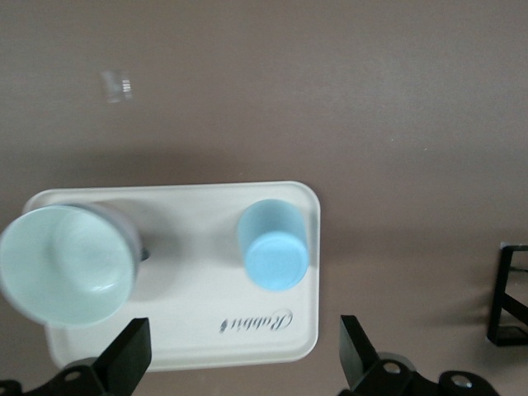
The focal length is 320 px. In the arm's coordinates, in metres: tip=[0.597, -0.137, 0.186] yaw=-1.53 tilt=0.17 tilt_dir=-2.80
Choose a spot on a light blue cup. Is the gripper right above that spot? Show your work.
Light blue cup: pixel (272, 228)
Going straight down, the gripper lands at: (247, 242)
Error right in the image ≈ 0.021 m
Error up in the image ≈ 0.011 m
Image right, in the arm's axes = (cos(yaw), sin(yaw)) = (cos(-1.53), sin(-1.53)) = (0.041, -0.999)
Image up, in the arm's axes = (-sin(yaw), cos(yaw)) = (0.999, 0.041)
Move = error right × image right + error up × image up = 0.021 × (0.041, -0.999) + 0.011 × (0.999, 0.041) = (0.012, -0.021) m
New position = tip + move = (0.597, -0.137) + (0.012, -0.021) = (0.609, -0.158) m
Length of the move = √(0.012² + (-0.021)²) = 0.024 m
Lined up (within 0.02 m)? 0.024 ≥ 0.02, so no
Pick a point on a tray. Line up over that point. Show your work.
Tray: pixel (213, 319)
Going straight down, the gripper lands at: (247, 242)
Error right in the image ≈ -0.045 m
Error up in the image ≈ -0.126 m
Image right, in the arm's axes = (cos(yaw), sin(yaw)) = (cos(-1.53), sin(-1.53)) = (0.041, -0.999)
Image up, in the arm's axes = (-sin(yaw), cos(yaw)) = (0.999, 0.041)
Move = error right × image right + error up × image up = -0.045 × (0.041, -0.999) + (-0.126) × (0.999, 0.041) = (-0.128, 0.040) m
New position = tip + move = (0.597, -0.137) + (-0.128, 0.040) = (0.469, -0.097) m
Length of the move = √((-0.128)² + 0.040²) = 0.134 m
Lined up to begin with (within 0.02 m)? 0.134 ≥ 0.02, so no
